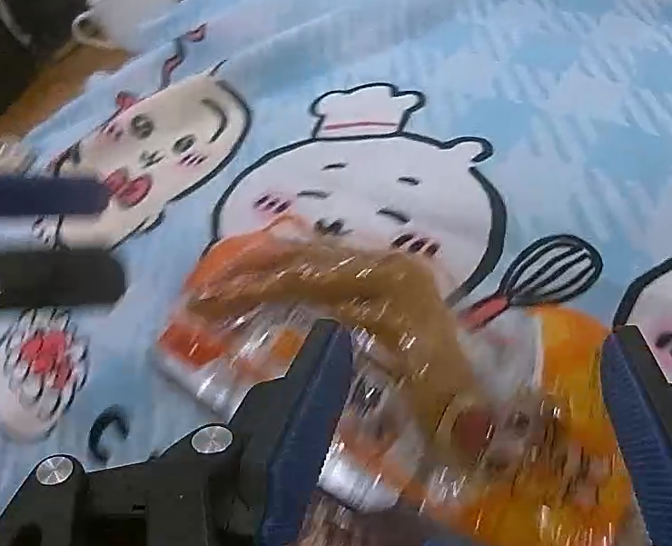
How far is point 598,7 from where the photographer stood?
288 mm

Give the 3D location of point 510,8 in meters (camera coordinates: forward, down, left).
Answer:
(0.314, -0.168, -0.106)

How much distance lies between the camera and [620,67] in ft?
0.803

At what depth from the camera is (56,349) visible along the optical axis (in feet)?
0.805

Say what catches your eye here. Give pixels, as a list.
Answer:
- black box (0,29)

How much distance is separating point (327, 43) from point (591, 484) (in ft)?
0.951

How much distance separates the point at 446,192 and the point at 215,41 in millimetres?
245

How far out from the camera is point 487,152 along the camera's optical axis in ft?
0.774

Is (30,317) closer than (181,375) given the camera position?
No

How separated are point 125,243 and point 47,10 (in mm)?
398

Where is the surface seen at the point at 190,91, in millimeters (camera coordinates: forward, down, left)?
(334, -110, 96)

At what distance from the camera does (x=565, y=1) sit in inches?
11.90

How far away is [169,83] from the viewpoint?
392mm

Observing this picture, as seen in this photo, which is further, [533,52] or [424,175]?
[533,52]

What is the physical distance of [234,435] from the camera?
8.0 centimetres

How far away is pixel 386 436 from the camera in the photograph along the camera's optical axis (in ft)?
0.499

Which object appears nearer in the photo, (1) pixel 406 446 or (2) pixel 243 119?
(1) pixel 406 446

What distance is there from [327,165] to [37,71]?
0.453 metres
